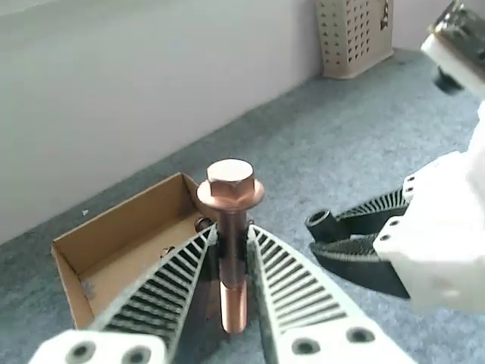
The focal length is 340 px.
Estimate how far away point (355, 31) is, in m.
0.580
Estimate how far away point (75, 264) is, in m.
0.353
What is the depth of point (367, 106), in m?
0.531
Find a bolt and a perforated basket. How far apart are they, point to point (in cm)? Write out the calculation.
Bolt: at (230, 251), depth ≈ 11.7 cm
Perforated basket: at (356, 33), depth ≈ 58.5 cm
Difference across the image ≈ 34.0 cm
Depth difference = 58.5 - 11.7 = 46.8 cm
Straight-line distance = sqrt(difference across the image^2 + depth difference^2) = sqrt(34.0^2 + 46.8^2) = 57.8 cm
